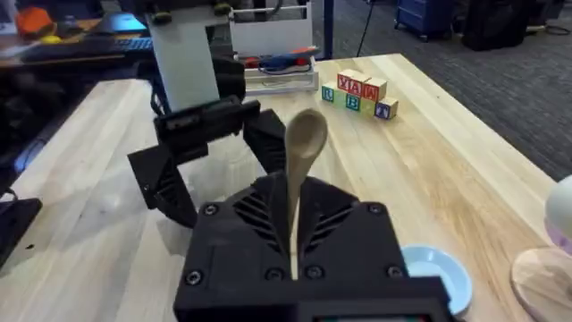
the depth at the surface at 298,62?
71.3 cm
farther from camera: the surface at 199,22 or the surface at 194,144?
the surface at 194,144
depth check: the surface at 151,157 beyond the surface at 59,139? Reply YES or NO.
NO
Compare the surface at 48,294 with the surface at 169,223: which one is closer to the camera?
the surface at 48,294
